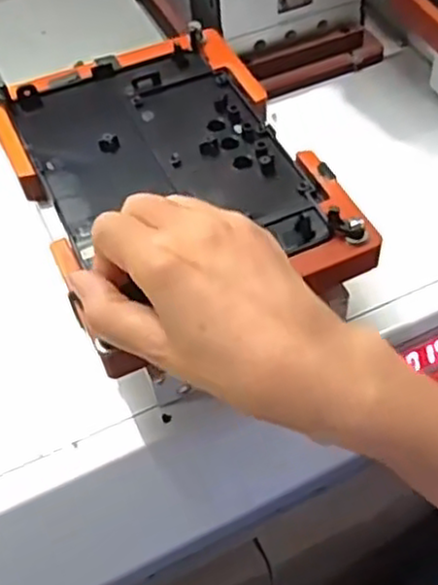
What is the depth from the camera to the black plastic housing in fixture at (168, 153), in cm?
40.8
